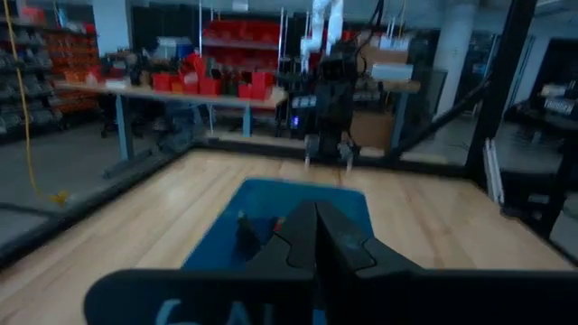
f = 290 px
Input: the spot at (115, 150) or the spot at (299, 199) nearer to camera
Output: The spot at (299, 199)
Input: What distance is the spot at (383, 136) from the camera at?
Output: 2.29 metres
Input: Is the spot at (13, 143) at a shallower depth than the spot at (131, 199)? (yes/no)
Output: No
